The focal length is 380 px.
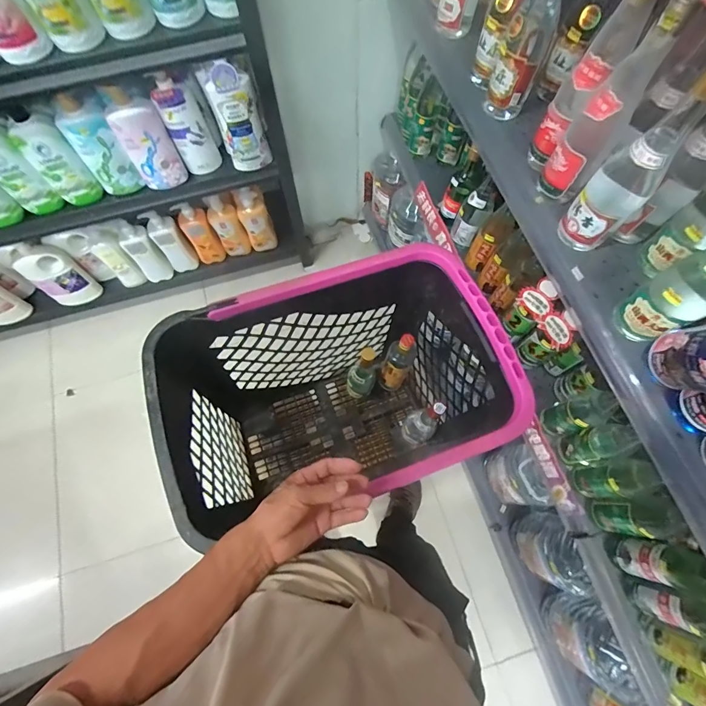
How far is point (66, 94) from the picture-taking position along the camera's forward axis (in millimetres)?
805

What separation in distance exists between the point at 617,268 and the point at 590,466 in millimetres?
380

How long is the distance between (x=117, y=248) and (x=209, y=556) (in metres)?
1.192

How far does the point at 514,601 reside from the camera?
3.375 feet

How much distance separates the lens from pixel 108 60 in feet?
2.454

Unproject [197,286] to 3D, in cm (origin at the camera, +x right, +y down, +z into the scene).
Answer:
(-60.8, -26.2, 149.5)

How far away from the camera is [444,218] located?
0.975 meters

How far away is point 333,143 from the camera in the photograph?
3.972ft

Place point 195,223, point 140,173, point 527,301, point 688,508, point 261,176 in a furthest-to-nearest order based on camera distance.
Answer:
point 195,223 > point 261,176 > point 140,173 > point 527,301 > point 688,508

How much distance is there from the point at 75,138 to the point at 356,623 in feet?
3.599

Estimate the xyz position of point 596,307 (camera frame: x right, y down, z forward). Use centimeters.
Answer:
(38.6, -7.3, 60.6)

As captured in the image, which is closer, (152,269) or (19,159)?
(19,159)

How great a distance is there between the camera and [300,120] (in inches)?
43.57

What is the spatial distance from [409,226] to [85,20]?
0.854 metres

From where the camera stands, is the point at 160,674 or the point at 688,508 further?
the point at 688,508

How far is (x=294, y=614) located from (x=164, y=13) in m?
0.963

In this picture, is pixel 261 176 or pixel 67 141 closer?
pixel 67 141

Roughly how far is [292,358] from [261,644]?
23.77 inches

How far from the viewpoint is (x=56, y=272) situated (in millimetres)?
1226

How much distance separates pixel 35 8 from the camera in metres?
0.626

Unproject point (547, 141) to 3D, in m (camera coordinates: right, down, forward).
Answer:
(0.299, -0.325, 0.588)

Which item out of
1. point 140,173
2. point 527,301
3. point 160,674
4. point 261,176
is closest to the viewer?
point 160,674

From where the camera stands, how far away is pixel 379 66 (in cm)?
103.4
